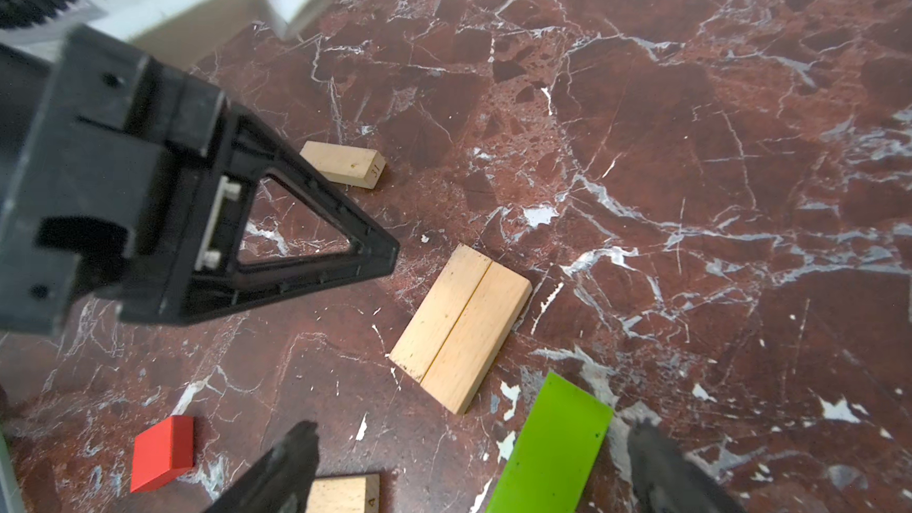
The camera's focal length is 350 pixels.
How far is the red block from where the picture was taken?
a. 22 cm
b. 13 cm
a
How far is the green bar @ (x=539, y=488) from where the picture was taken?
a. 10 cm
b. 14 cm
b
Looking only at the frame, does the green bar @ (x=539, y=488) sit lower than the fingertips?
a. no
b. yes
b
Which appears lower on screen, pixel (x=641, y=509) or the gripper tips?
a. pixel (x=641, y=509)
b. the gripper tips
a
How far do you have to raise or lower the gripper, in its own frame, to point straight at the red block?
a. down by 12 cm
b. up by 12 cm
a
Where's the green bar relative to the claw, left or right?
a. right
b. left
a
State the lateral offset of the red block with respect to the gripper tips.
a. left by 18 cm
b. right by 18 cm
a
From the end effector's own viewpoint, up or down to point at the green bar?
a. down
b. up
a
